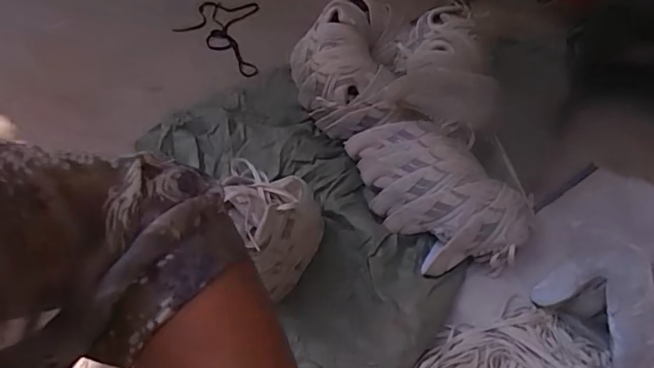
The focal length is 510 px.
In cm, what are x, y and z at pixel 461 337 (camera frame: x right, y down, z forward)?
(21.1, 24.2, 81.0)

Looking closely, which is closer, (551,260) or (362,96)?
(551,260)

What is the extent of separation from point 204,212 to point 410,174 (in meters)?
0.711

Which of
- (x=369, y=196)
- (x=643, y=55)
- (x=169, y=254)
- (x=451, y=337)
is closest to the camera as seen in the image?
(x=169, y=254)

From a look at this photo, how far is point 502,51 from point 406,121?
1.172 feet

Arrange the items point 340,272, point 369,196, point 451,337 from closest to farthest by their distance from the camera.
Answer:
point 451,337 → point 340,272 → point 369,196

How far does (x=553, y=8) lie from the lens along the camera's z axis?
1.427 m

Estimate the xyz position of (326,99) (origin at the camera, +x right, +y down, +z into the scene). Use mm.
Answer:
(-1, -179, 1086)

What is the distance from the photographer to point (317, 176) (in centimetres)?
101.5

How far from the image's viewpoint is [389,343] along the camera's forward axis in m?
0.802

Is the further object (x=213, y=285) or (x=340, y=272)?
(x=340, y=272)

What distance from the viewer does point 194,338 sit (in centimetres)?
22.4

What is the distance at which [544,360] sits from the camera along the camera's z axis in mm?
724

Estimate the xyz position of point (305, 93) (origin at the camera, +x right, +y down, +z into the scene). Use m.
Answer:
(-0.048, -0.205, 1.158)

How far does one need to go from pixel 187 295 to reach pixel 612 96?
1.299 meters

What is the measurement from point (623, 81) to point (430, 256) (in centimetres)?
70.5

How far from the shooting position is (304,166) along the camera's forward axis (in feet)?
3.361

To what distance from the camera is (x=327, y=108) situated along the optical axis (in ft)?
3.600

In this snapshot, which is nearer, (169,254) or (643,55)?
(169,254)

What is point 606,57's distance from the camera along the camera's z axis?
117.0 cm

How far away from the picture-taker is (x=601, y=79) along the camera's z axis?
122.3 cm

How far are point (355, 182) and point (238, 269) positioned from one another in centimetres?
79.0

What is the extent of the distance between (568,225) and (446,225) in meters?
0.216
